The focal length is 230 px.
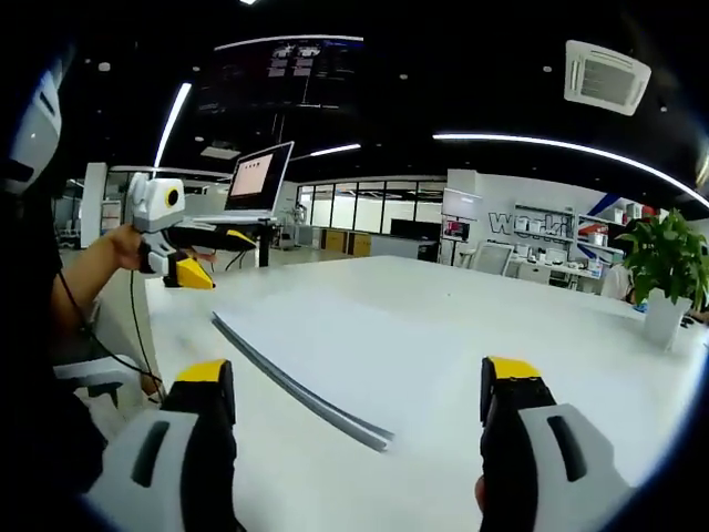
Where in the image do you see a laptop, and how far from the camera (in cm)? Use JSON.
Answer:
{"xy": [257, 183], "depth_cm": 68.4}

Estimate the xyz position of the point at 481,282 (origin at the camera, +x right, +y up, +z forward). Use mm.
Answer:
(476, -74, 792)

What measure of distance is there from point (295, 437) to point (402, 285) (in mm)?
546

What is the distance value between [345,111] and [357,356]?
710mm

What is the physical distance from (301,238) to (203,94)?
533.0 cm

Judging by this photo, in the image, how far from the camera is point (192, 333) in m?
0.24

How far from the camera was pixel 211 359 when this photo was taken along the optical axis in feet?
0.66

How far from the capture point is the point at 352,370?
0.672 ft

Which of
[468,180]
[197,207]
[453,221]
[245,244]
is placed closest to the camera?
[245,244]

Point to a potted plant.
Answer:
(665,266)

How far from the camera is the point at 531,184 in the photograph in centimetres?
382.5

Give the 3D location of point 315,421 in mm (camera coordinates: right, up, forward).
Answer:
(-31, -124, 150)

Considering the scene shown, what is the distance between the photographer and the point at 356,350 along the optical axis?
0.24 m

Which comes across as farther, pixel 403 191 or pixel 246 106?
pixel 403 191

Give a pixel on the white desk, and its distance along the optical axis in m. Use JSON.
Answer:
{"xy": [499, 321], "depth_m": 0.388}

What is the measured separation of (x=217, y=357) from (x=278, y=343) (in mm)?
74

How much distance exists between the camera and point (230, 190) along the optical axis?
31.29 inches

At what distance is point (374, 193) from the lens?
18.598ft

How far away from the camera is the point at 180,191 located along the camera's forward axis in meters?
0.24

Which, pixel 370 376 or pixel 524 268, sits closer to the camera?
pixel 370 376
